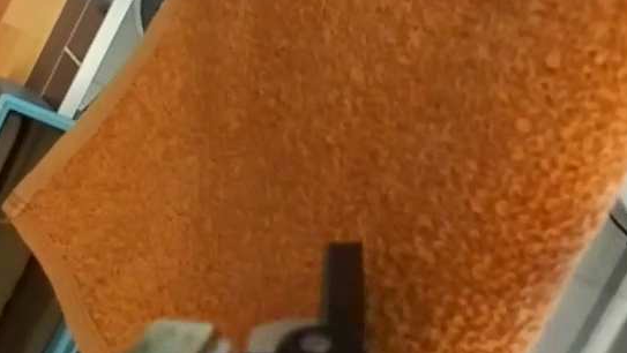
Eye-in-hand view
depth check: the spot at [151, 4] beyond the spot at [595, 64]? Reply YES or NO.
YES
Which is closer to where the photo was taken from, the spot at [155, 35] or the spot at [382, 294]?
The spot at [382, 294]
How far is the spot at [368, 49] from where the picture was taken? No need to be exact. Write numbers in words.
Eight inches
